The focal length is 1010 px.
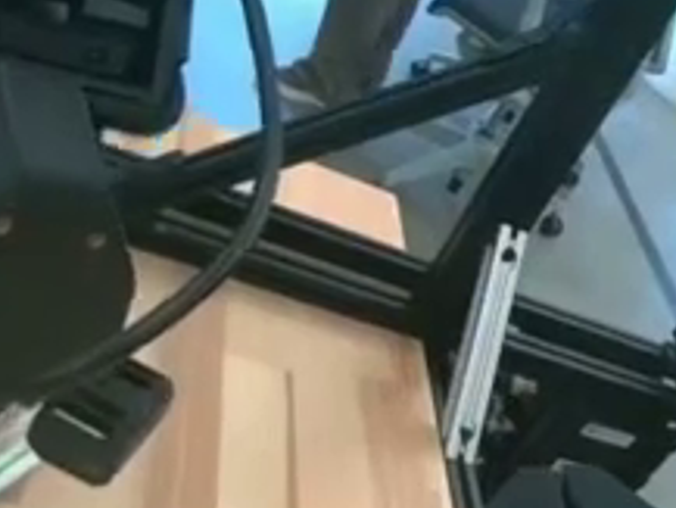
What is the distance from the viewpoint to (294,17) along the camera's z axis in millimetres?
3158

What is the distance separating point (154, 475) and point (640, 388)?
15.48 inches

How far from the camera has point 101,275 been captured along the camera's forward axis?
0.282 metres

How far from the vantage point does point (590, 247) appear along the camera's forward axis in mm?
3089

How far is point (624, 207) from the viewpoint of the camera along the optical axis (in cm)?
342.3

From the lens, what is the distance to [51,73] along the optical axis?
0.298m

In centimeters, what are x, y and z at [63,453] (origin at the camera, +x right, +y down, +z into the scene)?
(-9.7, 7.3, 37.7)

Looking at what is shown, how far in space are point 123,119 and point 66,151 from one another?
0.153 ft

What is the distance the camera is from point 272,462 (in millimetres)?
548

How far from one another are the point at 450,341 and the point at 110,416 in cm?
34.4

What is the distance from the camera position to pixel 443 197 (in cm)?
278.9

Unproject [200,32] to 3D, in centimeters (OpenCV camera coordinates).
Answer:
(-37.1, -61.8, 296.9)

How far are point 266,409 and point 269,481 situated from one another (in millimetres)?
54

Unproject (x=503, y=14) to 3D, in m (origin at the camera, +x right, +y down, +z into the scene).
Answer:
(0.421, -0.598, 2.539)

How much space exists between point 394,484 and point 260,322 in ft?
0.451

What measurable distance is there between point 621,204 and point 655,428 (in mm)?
2810

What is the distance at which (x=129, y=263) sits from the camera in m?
0.284

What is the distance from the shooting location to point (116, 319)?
29.2 centimetres
